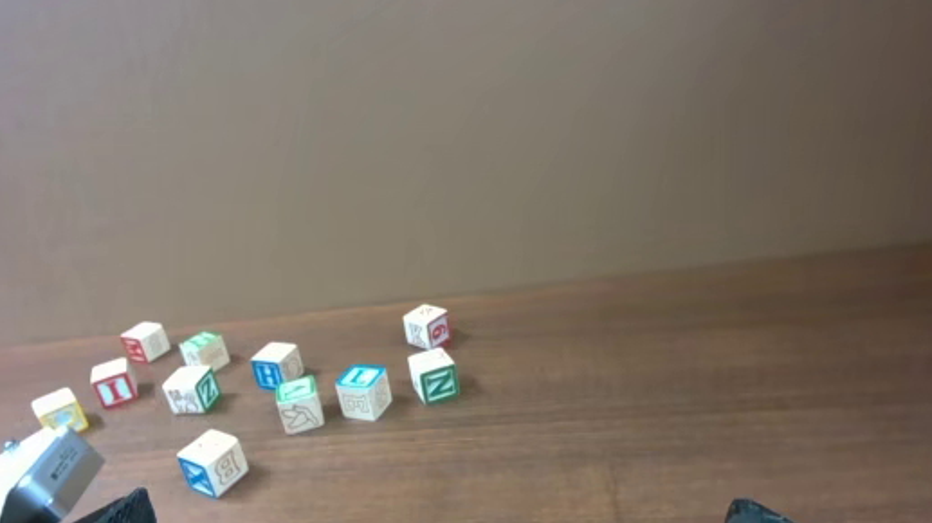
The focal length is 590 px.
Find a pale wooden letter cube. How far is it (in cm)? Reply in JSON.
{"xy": [296, 395], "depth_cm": 44.2}
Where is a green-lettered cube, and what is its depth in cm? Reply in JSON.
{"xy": [433, 367], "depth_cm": 45.1}
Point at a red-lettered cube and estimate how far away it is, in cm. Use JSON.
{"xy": [112, 377], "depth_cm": 51.8}
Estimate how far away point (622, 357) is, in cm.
47.3
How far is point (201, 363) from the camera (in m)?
0.54
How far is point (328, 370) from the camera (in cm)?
52.5
